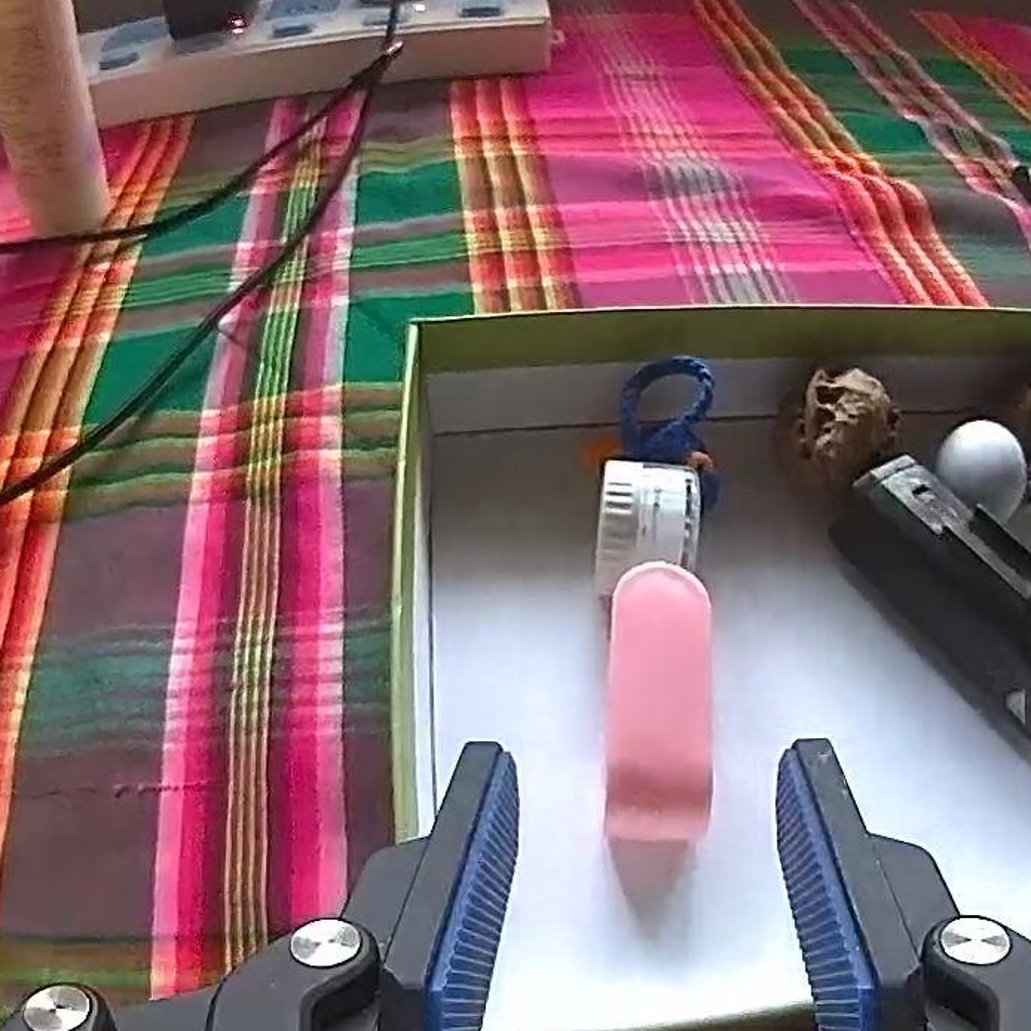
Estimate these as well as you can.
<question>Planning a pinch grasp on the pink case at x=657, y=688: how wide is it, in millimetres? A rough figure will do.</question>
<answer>18 mm</answer>
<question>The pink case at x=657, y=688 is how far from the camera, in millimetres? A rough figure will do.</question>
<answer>151 mm</answer>
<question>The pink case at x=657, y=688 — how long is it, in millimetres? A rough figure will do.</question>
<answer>48 mm</answer>
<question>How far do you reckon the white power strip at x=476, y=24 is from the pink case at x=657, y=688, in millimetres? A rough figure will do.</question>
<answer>309 mm</answer>
